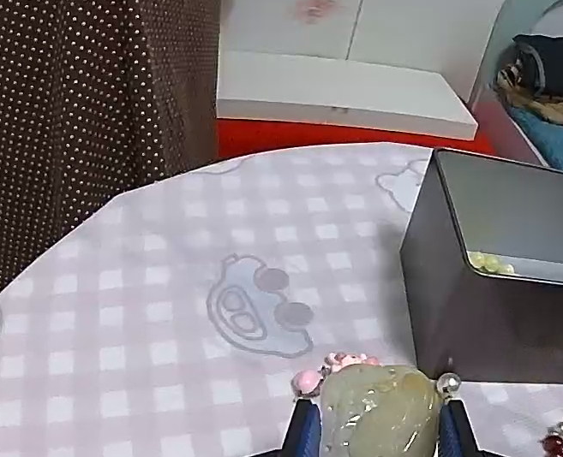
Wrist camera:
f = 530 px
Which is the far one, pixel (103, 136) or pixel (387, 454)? I think pixel (103, 136).
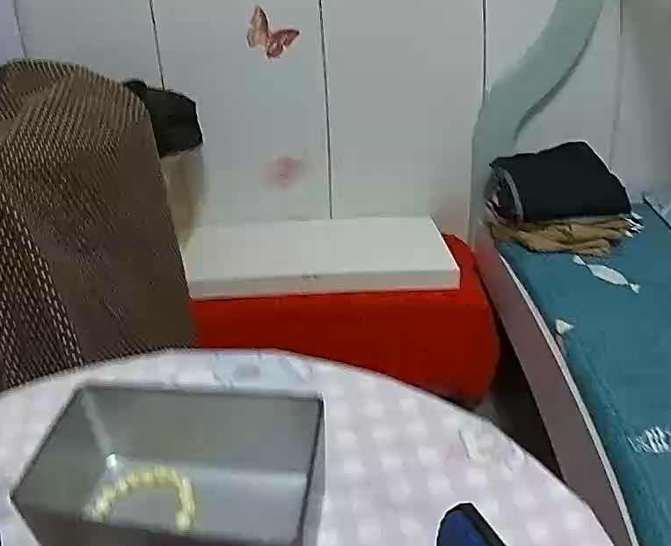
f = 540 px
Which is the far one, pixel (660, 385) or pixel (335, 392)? I think pixel (660, 385).
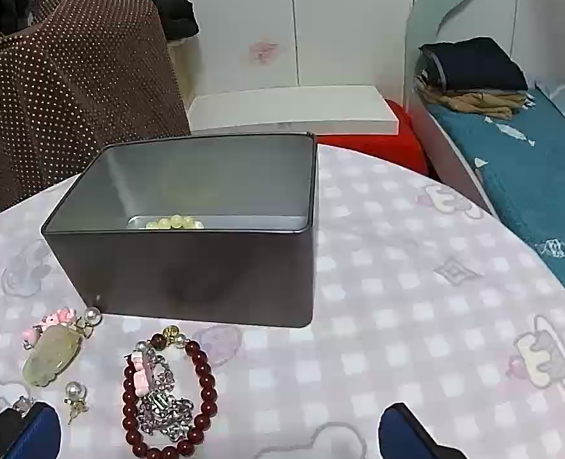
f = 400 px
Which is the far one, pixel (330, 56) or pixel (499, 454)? I think pixel (330, 56).
